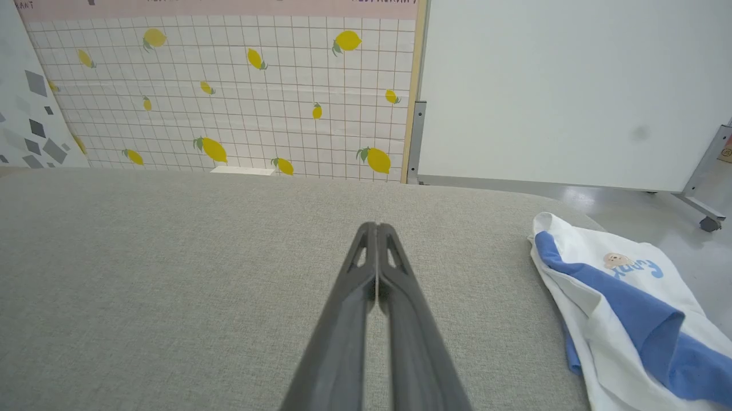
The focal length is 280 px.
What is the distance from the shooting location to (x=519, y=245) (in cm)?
34.3

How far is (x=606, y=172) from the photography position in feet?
3.573

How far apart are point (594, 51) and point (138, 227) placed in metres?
1.266

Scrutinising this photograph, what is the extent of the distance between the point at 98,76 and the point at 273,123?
2.022ft

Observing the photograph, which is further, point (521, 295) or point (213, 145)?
point (213, 145)

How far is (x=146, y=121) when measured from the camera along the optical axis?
98.1 cm

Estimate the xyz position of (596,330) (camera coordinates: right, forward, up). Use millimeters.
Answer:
(174, 208, -95)

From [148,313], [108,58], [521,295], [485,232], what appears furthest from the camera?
[108,58]

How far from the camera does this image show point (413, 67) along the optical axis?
81.8 cm

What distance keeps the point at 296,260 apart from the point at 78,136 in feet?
4.316

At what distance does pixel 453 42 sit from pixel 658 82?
0.714 m

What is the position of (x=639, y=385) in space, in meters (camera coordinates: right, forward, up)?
(0.185, 0.181, -0.122)

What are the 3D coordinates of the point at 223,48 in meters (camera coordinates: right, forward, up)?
(-0.425, 0.831, 0.471)

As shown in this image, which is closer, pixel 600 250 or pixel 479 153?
pixel 600 250

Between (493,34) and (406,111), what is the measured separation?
0.377 m

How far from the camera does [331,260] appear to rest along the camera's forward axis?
11.68 inches

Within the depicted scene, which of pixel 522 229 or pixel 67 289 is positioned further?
pixel 522 229

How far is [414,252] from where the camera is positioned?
0.316 metres

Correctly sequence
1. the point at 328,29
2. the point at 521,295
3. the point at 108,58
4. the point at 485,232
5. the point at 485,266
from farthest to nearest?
the point at 108,58 → the point at 328,29 → the point at 485,232 → the point at 485,266 → the point at 521,295

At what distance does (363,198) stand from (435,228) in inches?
4.53

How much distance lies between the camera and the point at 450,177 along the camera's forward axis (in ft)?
3.833

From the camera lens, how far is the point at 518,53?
0.907 metres

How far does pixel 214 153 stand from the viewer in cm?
102.5
